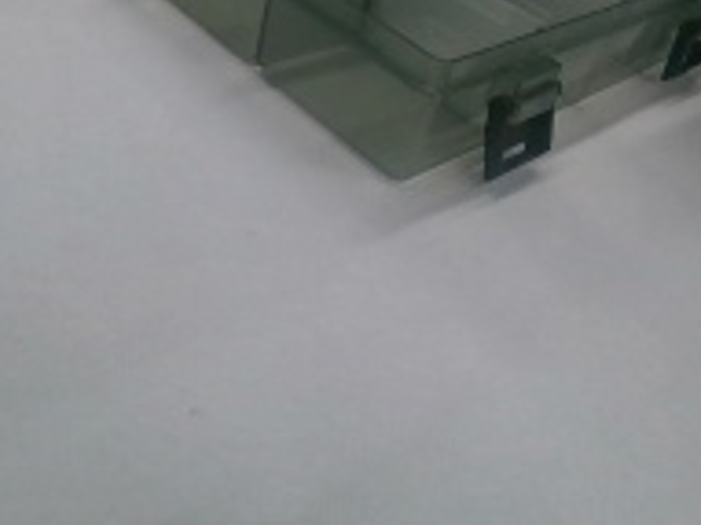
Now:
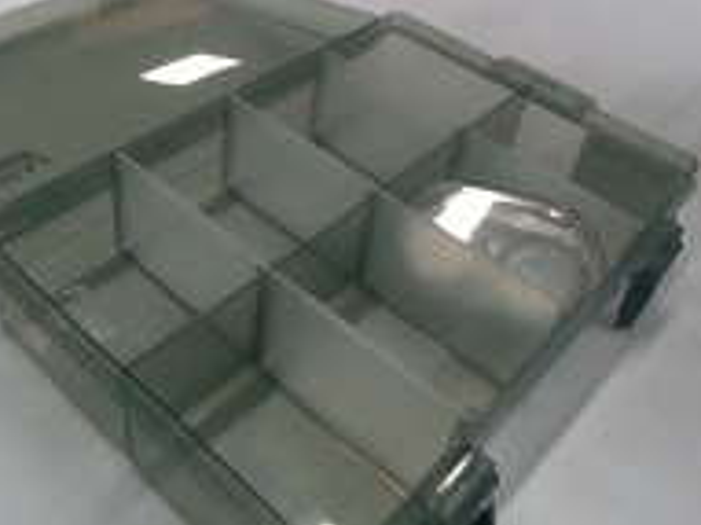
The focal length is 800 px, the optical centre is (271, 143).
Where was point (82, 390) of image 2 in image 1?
[225, 13]
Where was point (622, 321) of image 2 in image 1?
[665, 75]
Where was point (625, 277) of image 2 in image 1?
[674, 23]
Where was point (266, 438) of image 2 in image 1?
[365, 81]
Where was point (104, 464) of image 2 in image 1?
[235, 70]
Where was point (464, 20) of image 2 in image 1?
out of view
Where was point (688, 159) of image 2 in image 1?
out of view
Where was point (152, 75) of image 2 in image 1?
out of view
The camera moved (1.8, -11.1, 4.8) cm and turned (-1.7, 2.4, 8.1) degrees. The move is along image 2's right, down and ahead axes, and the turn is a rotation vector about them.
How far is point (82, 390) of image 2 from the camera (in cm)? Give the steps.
Same point in image 1: (225, 13)
Lens distortion: small
Corrected for the turn = (225, 13) rotated by (1.7, -2.4, -8.1) degrees = (171, -2)
Disparity in y = -2 − 390 = -392 px
Pixels from centre = -2 − 143 = -145 px
Depth = (focal length × move down − pixels from centre × move ahead) ÷ disparity = (800 × (-11.1) − (-145) × 4.8) ÷ (-392) = (-8880 − (-696)) ÷ (-392) = -8184 ÷ (-392) = 20.9 cm
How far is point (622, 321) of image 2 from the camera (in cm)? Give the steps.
Same point in image 1: (665, 75)
Lens distortion: small
Corrected for the turn = (665, 75) rotated by (1.7, -2.4, -8.1) degrees = (611, 1)
Disparity in y = 1 − 321 = -320 px
Pixels from centre = 1 − 143 = -142 px
Depth = (focal length × move down − pixels from centre × move ahead) ÷ disparity = (800 × (-11.1) − (-142) × 4.8) ÷ (-320) = (-8880 − (-681.6)) ÷ (-320) = -8198.4 ÷ (-320) = 25.6 cm
